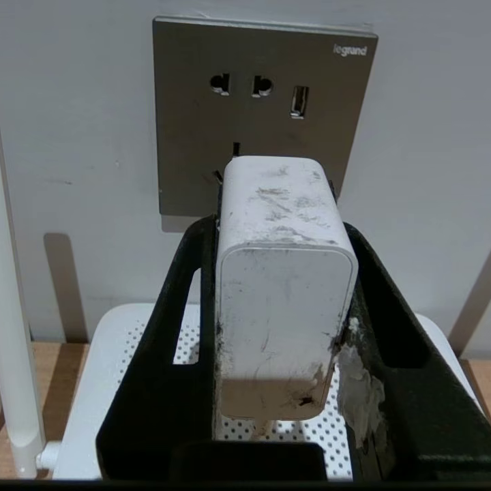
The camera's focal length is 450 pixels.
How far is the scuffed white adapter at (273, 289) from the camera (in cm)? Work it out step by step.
Actual span ~ 3.1 cm
Opposite edges: (215, 288), (353, 291)
Apparent span = sqrt((353 - 215)**2 + (291 - 288)**2) = 138 px
Distance from the camera = focal length * actual span / apparent span = 450 * 3.1 / 138 = 10.1 cm
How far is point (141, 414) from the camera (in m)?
0.071
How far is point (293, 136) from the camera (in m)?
0.194
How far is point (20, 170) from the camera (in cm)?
21.4
